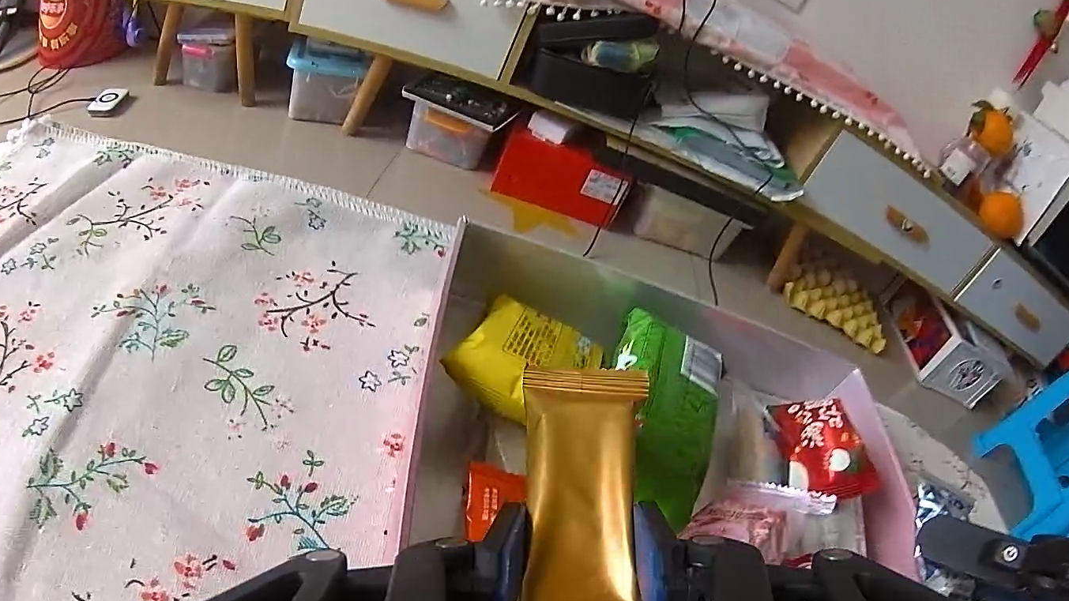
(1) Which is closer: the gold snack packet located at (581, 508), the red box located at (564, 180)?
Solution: gold snack packet
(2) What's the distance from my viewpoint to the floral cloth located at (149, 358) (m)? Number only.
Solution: 0.192
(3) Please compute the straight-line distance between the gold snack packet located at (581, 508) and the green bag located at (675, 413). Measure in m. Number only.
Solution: 0.096
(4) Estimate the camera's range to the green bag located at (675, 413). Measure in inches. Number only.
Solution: 9.1
